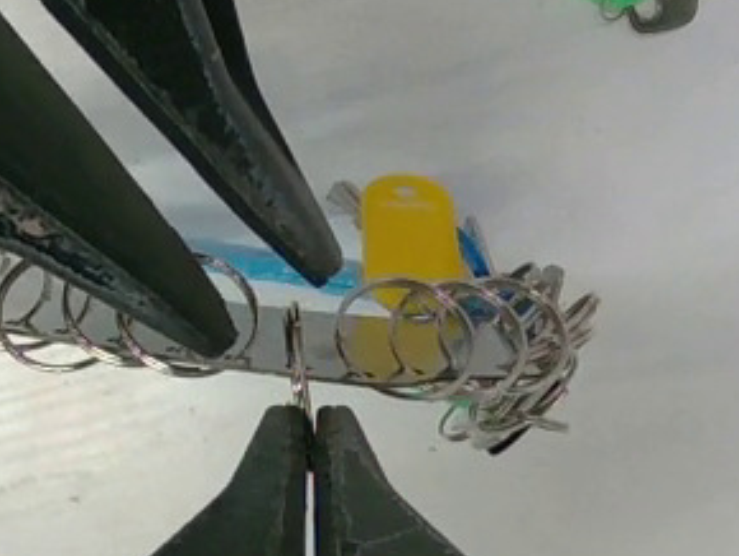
Measured from the camera, point (182, 355) is 15.3 cm away.
Measured from the camera, point (694, 541) is 30.8 cm away.
Measured from the camera, point (714, 376) is 30.0 cm away.
Measured from the camera, point (166, 14) is 9.9 cm away.
Measured from the camera, point (429, 360) is 15.8 cm away.
Measured from the camera, point (724, 386) is 30.0 cm away.
From point (714, 376) to point (429, 360) it is 17.0 cm.
The distance separating point (694, 541) and point (166, 14) is roughly 26.4 cm.
